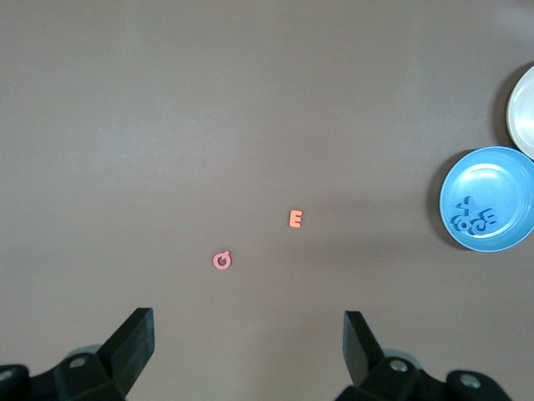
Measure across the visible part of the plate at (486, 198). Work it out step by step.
Actual size: about 19.5 cm
Edge pixels: (486, 148), (486, 251)
Apparent size = 251 - 148 = 103 px
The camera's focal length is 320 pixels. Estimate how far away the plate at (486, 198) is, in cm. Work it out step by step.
Distance from the camera = focal length * actual size / apparent size = 320 * 19.5 / 103 = 60.6 cm
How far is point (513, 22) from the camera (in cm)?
59.2
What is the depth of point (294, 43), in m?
0.591
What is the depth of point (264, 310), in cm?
64.4
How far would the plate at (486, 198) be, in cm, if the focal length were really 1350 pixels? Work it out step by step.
Distance from the camera = focal length * actual size / apparent size = 1350 * 19.5 / 103 = 255.6 cm
